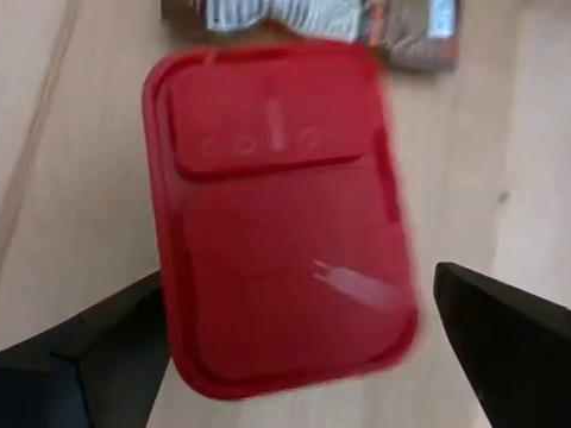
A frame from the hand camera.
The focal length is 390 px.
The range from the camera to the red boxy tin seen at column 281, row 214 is 6.9 centimetres.
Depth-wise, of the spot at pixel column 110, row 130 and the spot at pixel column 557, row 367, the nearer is the spot at pixel column 557, row 367.
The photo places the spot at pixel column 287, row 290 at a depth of 6.8 centimetres.
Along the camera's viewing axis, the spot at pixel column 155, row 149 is 6.8 centimetres out.
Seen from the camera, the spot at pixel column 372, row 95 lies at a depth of 7.5 centimetres.
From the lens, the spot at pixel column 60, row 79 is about 14.4 centimetres away.
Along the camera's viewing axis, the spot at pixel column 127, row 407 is 7.5 centimetres out.
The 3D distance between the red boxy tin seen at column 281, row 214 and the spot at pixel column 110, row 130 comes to 10.6 centimetres.
